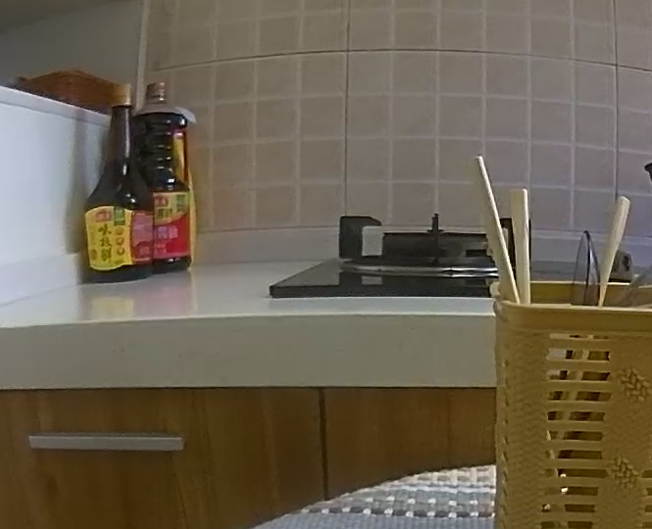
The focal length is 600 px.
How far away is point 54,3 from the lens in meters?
0.94

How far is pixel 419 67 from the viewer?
95.7 cm

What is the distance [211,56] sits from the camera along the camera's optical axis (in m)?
1.00

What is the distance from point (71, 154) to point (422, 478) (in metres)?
0.67

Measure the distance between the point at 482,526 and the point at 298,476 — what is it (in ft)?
0.52

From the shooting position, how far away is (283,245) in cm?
100.2

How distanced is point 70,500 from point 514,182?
2.597 feet

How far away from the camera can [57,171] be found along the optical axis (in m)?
0.76

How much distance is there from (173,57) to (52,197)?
38.2 centimetres

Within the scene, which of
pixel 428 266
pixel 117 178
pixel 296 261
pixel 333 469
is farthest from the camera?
pixel 296 261

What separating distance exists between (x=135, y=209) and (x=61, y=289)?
0.14m

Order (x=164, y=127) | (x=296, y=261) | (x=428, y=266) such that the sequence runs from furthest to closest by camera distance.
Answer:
(x=296, y=261) → (x=164, y=127) → (x=428, y=266)

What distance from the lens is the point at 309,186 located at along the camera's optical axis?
0.99 meters

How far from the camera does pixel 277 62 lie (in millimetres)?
985

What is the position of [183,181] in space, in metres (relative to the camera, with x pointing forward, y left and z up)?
(0.892, 0.214, 0.131)

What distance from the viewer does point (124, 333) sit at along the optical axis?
1.357ft

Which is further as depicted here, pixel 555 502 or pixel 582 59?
pixel 582 59

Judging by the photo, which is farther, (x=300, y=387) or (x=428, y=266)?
(x=428, y=266)

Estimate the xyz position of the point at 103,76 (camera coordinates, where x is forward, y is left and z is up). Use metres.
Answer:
(0.992, 0.397, 0.348)

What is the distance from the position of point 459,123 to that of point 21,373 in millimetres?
756

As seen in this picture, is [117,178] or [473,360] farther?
[117,178]

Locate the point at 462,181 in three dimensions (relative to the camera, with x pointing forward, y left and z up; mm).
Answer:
(959, -215, 139)

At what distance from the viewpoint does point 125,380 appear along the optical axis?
41.8 cm
